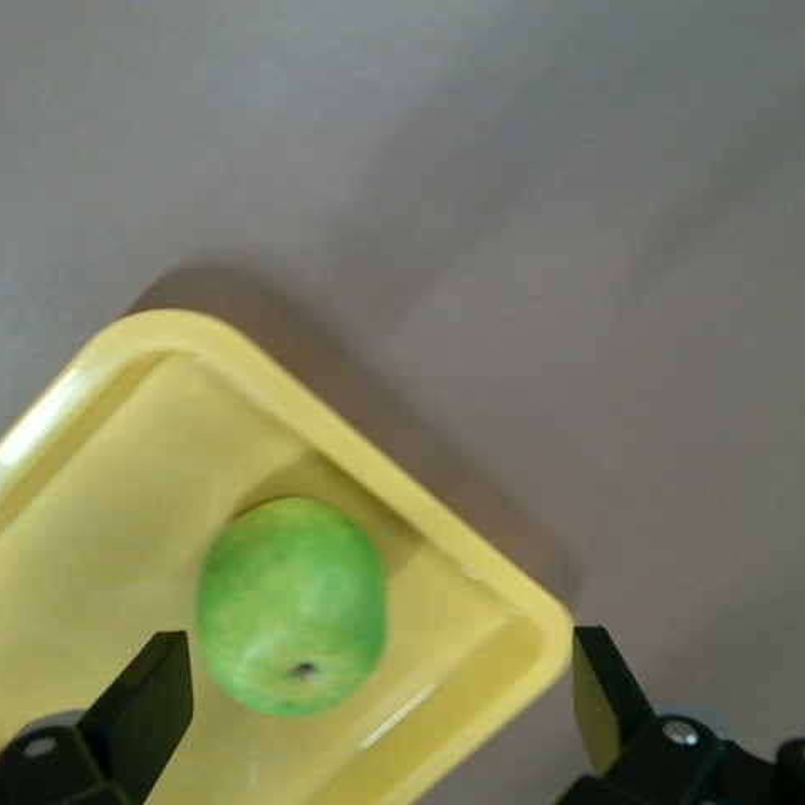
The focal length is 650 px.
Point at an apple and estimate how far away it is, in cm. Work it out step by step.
Location: (290, 606)
Opposite edges: (291, 497), (291, 716)
Apparent span = 716 - 497 = 219 px
Real span ≈ 8.4 cm
Depth = focal length · real span / apparent span = 650 · 8.4 / 219 = 24.9 cm
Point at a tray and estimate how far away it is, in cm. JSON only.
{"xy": [151, 342], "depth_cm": 22.4}
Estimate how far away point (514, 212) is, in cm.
26.4
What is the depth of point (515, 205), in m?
0.264
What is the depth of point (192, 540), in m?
0.289
